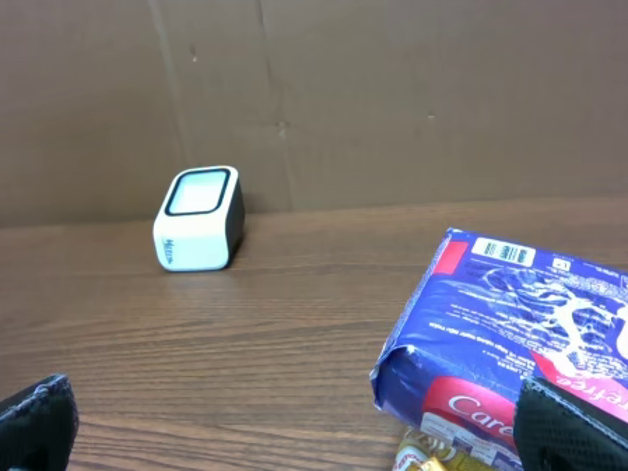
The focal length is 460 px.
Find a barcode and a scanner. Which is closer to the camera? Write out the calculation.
Barcode: pixel (509, 250), depth ~ 26.4 cm
Scanner: pixel (200, 217), depth ~ 52.5 cm
Comparison: 26.4 < 52.5
Closer to the camera: barcode
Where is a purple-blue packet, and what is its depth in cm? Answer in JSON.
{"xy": [548, 336], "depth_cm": 21.0}
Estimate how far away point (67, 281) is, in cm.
56.8
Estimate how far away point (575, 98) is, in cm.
53.0
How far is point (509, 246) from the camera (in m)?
0.268
